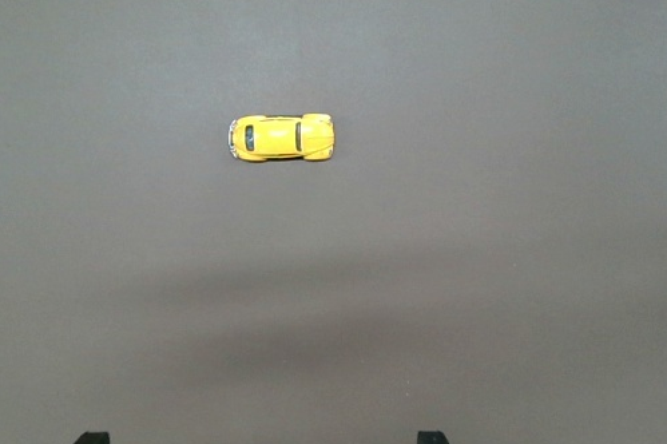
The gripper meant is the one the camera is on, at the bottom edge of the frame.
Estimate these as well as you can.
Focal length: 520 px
the yellow beetle car along-axis distance ahead of gripper (centimetres): 37.6
shift to point the jaws at the yellow beetle car (centimetres; use signs: + is left and up): +2.9, +13.7
